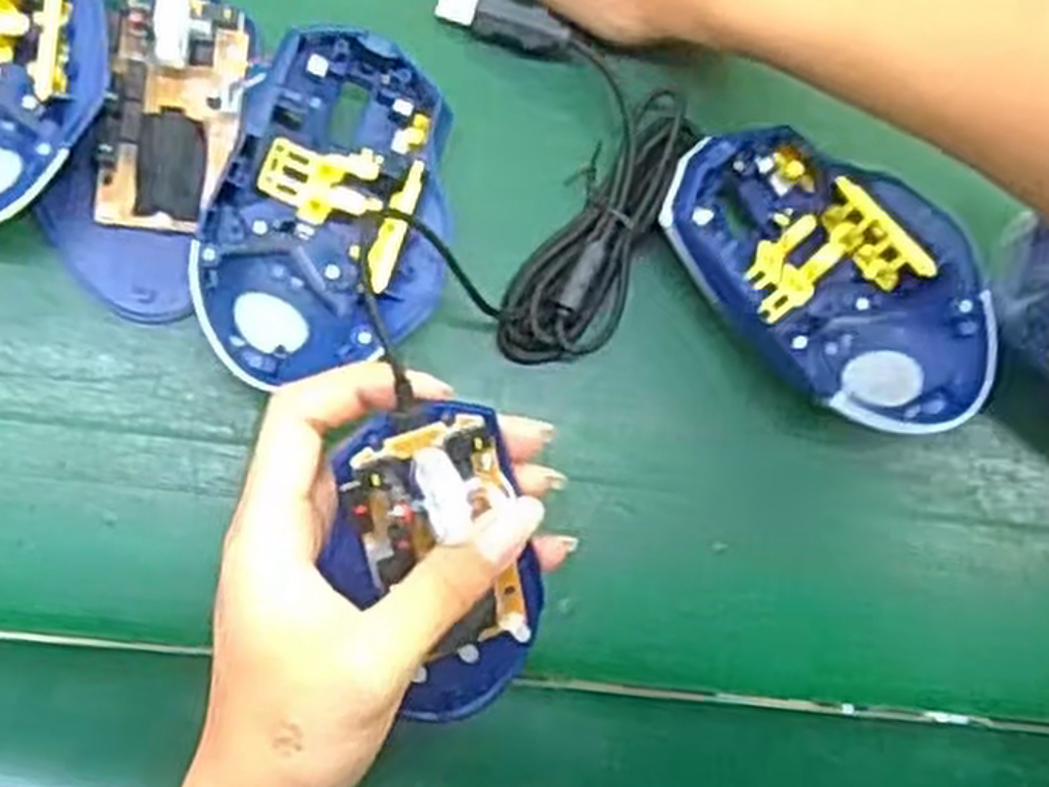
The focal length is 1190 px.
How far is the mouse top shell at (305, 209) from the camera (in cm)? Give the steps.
Edges: (312, 25), (309, 377)
Real size ~ 11.3 cm
Size in pixels = sqrt((312 - 309)**2 + (377 - 25)**2) = 352 px
Depth = focal length * real size / size in pixels = 1190 * 11.3 / 352 = 38.2 cm
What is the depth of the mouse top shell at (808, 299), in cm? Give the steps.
Edges: (679, 159), (992, 388)
Real size ~ 13.4 cm
Size in pixels = sqrt((992 - 679)**2 + (388 - 159)**2) = 388 px
Depth = focal length * real size / size in pixels = 1190 * 13.4 / 388 = 41.1 cm
